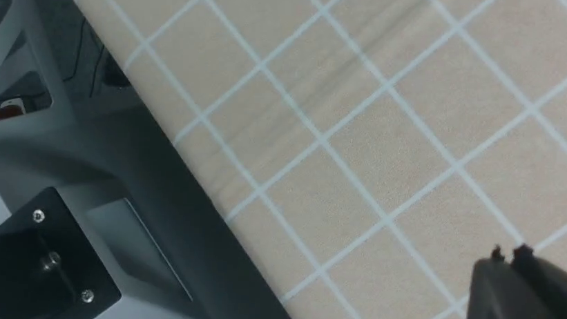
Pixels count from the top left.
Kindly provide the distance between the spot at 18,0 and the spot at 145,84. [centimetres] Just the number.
19.9

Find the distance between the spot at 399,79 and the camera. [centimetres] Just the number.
29.5

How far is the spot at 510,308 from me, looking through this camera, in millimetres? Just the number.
94

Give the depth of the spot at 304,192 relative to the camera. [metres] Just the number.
0.305

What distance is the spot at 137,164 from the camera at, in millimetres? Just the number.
643

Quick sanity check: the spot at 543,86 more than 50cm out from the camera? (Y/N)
N

